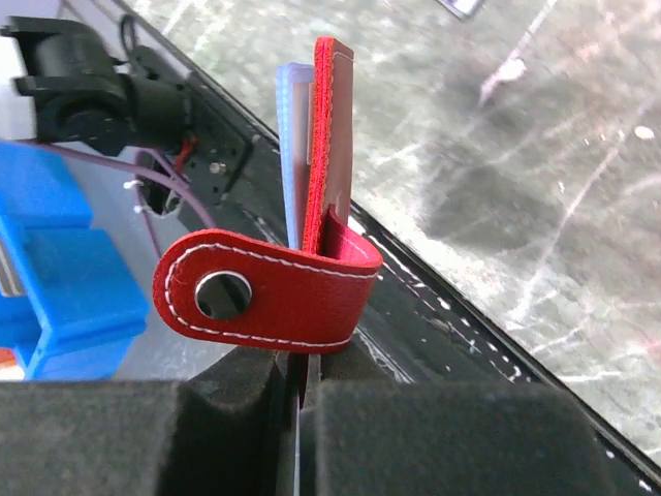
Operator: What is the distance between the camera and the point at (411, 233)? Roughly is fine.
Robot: Depth: 12 in.
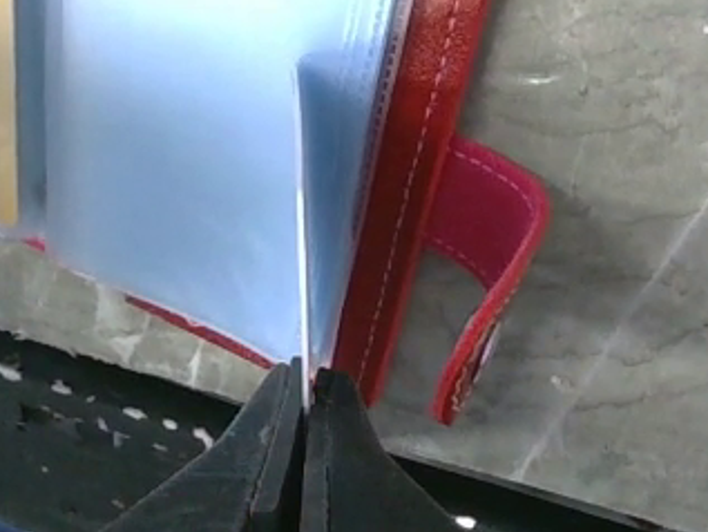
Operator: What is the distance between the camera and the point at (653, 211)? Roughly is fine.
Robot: Depth: 6 in.
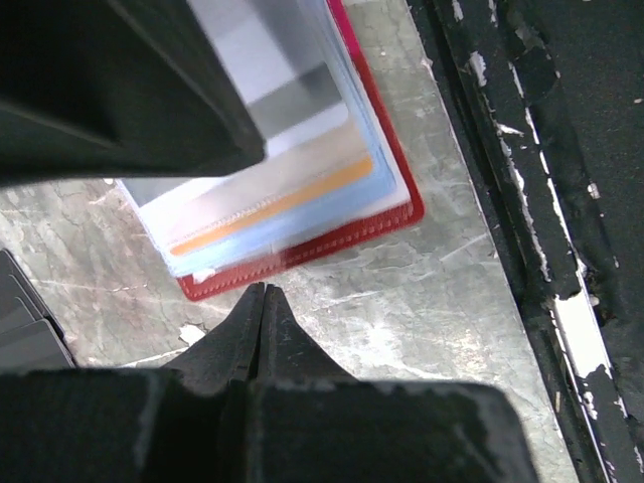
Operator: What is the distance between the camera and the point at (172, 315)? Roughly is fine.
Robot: Depth: 7 in.
